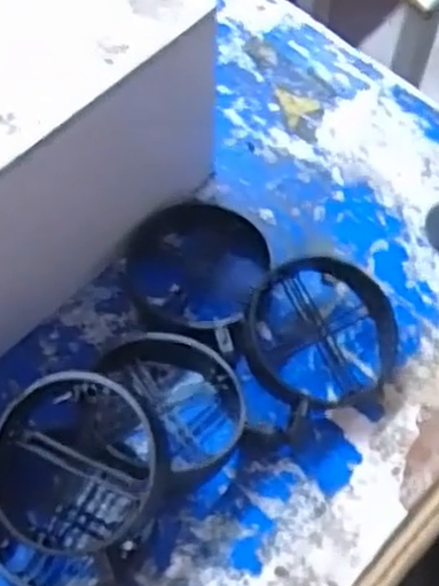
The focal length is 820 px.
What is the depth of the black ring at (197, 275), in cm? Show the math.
Edge pixels: (124, 266), (271, 266)
Real size ≈ 10.0 cm
Apparent size = 271 − 124 = 147 px
Depth = focal length × real size ÷ apparent size = 820 × 10.0 ÷ 147 = 55.8 cm
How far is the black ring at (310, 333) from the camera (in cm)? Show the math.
Edge pixels: (240, 334), (398, 333)
Real size ≈ 10.3 cm
Apparent size = √((398 − 240)² + (334 − 333)²) = 158 px
Depth = focal length × real size ÷ apparent size = 820 × 10.3 ÷ 158 = 53.5 cm
